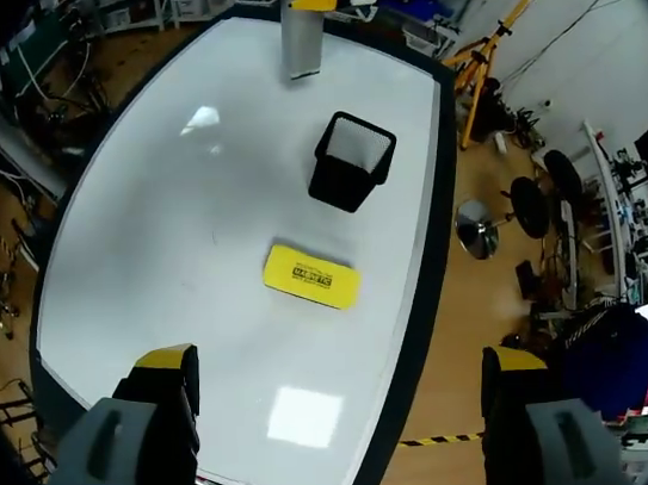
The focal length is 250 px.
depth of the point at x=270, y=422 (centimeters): 25.5
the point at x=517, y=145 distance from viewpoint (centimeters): 171.5
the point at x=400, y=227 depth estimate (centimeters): 35.2
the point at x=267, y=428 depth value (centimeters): 25.2
